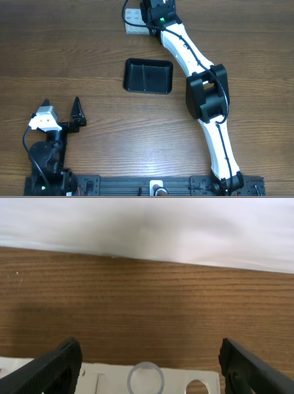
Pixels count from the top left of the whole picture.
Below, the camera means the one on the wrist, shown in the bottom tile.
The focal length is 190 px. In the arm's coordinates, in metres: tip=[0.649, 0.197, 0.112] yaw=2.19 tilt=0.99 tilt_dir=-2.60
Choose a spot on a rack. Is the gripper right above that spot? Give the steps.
Rack: at (111, 380)
Where the gripper would land: (137, 370)
Offset right in the picture ~ -0.026 m
Offset up in the picture ~ -0.009 m
Picture right, in the arm's axes = (cos(yaw), sin(yaw)) = (cos(2.19), sin(2.19)) = (-0.580, 0.814)
Picture up, in the arm's axes = (-sin(yaw), cos(yaw)) = (-0.814, -0.580)
Move = offset right * picture right + offset up * picture up = -0.026 * (-0.580, 0.814) + (-0.009) * (-0.814, -0.580) = (0.022, -0.016) m
Goal = tip + move = (0.649, 0.197) + (0.022, -0.016) = (0.671, 0.181) m
Length of the move = sqrt(0.022**2 + (-0.016)**2) = 0.027 m
Lined up (within 0.02 m)? 0.027 >= 0.02, so no
